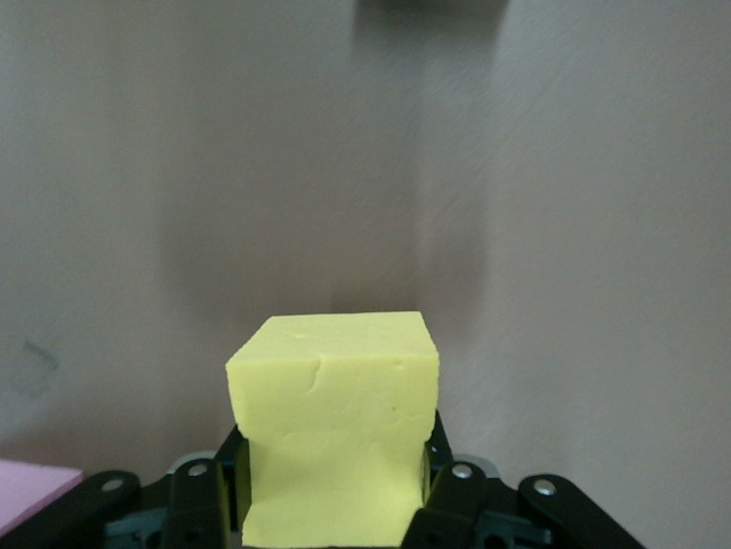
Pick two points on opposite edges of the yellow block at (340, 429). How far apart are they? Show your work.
Physical size ≈ 5.8 cm
Edges: (241, 431), (432, 428)
Size in pixels = sqrt((432 - 241)^2 + (431 - 428)^2) = 191 px
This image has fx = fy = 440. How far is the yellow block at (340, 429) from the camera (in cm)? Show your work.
Depth = focal length * physical size / size in pixels = 440 * 5.8 / 191 = 13.4 cm
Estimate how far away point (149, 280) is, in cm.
20.7
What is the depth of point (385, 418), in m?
0.127
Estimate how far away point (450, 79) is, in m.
0.188
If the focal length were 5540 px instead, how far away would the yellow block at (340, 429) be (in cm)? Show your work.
Depth = focal length * physical size / size in pixels = 5540 * 5.8 / 191 = 168.2 cm
